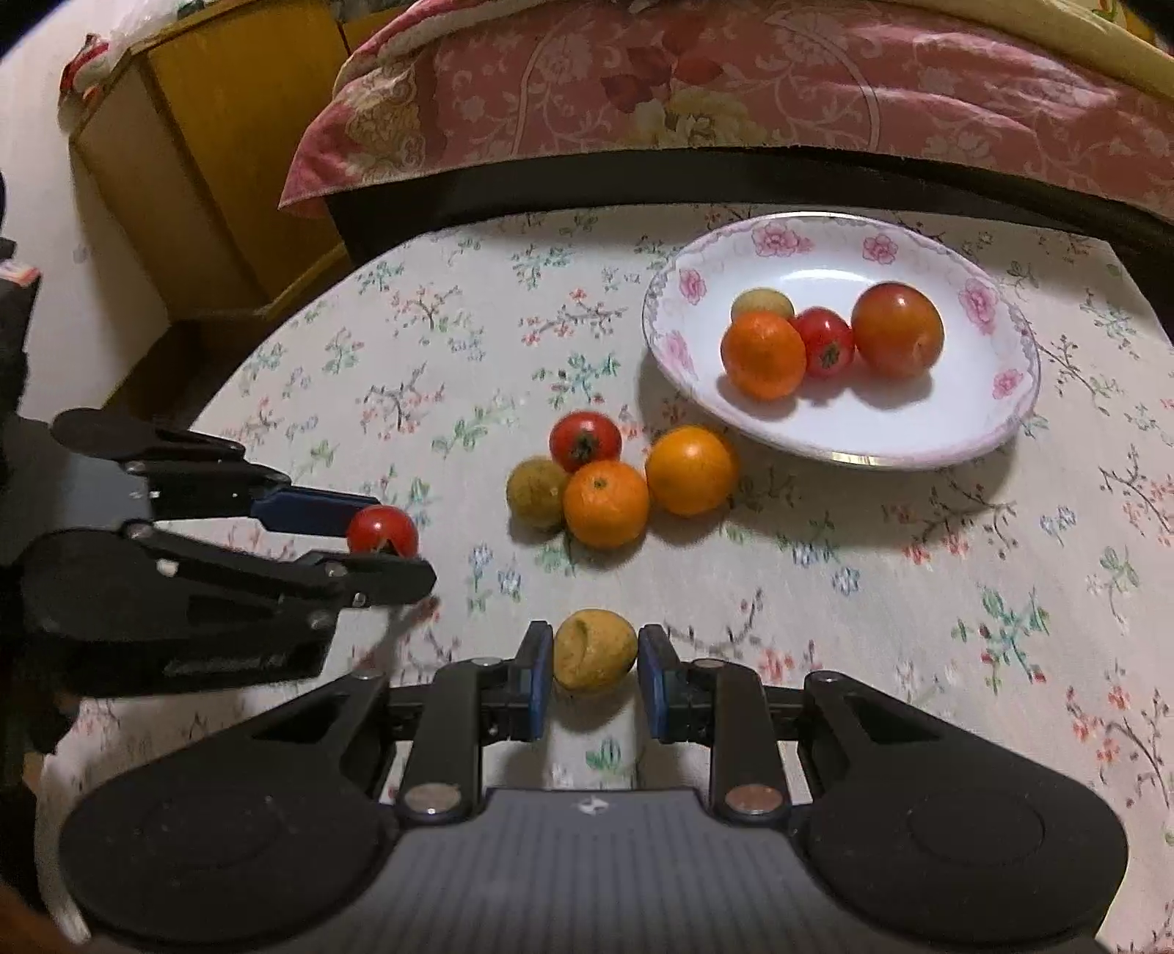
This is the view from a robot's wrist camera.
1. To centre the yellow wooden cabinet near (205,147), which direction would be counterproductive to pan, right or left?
right
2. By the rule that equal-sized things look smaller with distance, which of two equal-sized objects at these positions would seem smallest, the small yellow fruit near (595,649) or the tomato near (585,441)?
the tomato
